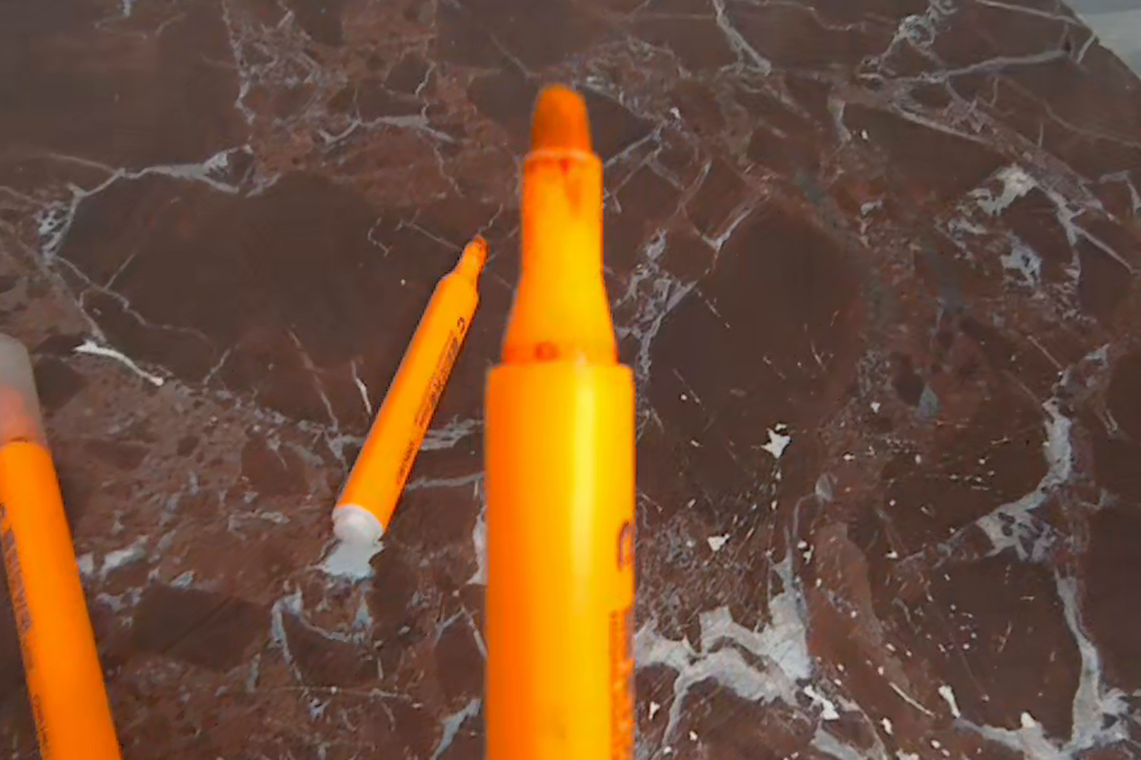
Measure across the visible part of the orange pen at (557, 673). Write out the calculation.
Physical span: about 1.4 cm
Endpoints: (487, 673), (630, 674)
Apparent span = sqrt((630 - 487)^2 + (674 - 673)^2) = 143 px
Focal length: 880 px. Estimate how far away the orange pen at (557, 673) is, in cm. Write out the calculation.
Distance = focal length * physical span / apparent span = 880 * 1.4 / 143 = 8.6 cm
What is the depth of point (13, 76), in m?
0.309
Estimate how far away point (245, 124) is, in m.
0.327
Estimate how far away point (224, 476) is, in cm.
25.9
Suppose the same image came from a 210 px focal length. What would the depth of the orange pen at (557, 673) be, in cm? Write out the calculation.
Distance = focal length * physical span / apparent span = 210 * 1.4 / 143 = 2.1 cm
